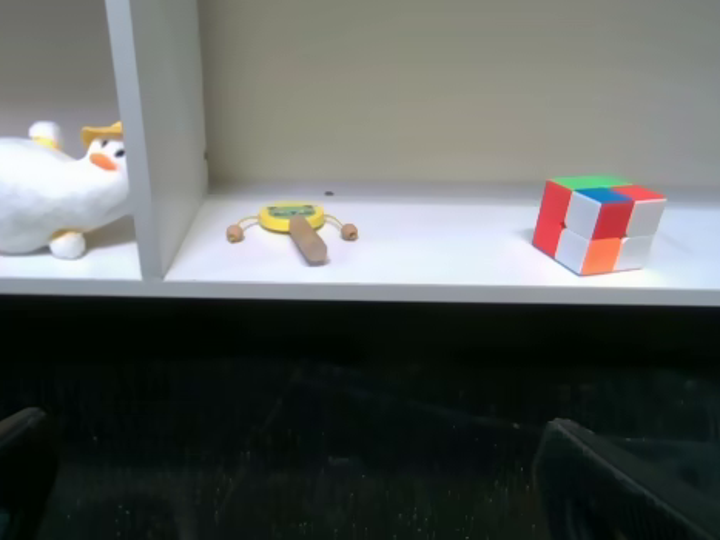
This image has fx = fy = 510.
The small wooden rattle toy: how far in front of the fingers, along the direction the hand points? I need it in mm. approx. 277 mm
Estimate how far from the lens the colour puzzle cube is. I need it in mm. approx. 296 mm
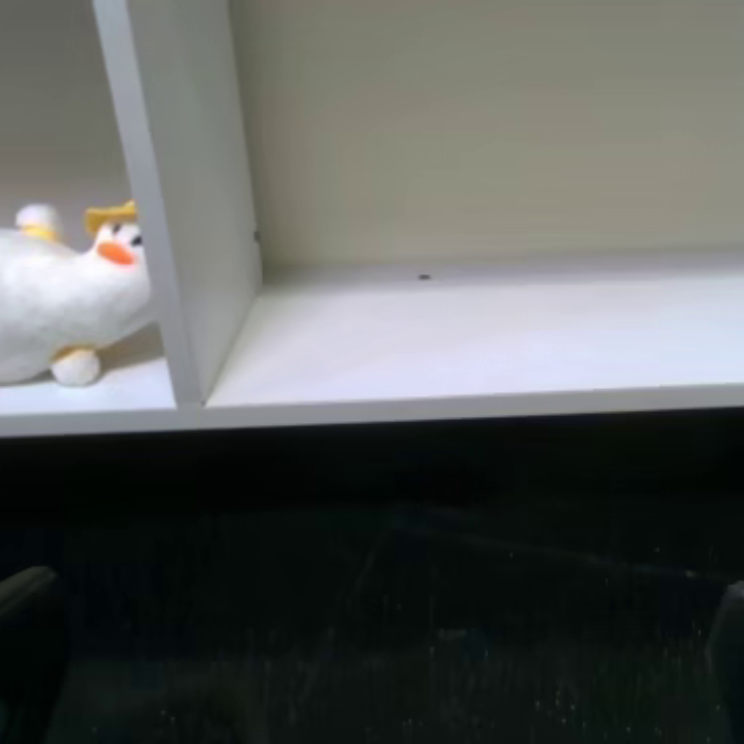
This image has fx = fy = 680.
The white plush duck: how far in front of the fingers, along the direction the hand points? I need it in mm. approx. 219 mm
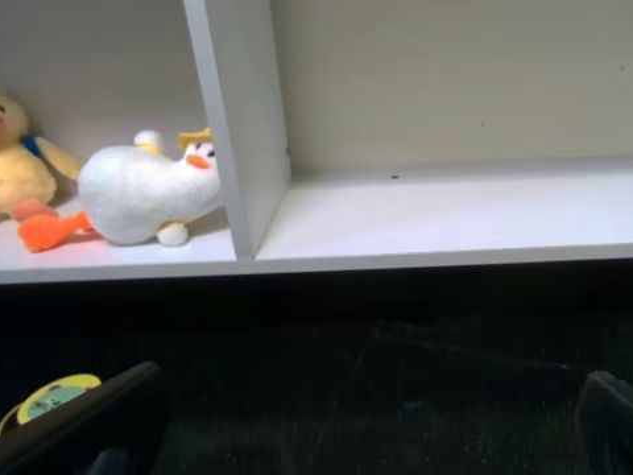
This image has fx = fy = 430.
The yellow plush duck: how far in front of the fingers, along the direction the hand points? I need it in mm. approx. 282 mm
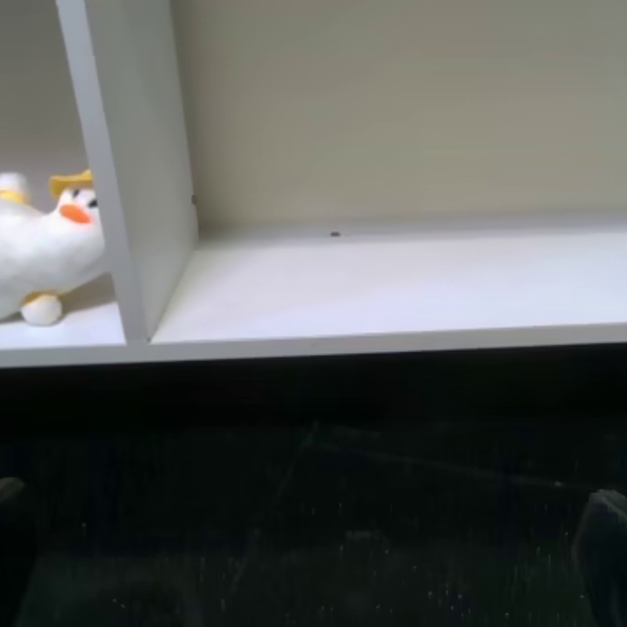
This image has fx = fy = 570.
The white duck plush: how far in front of the fingers, along the direction the hand points? I need it in mm. approx. 220 mm
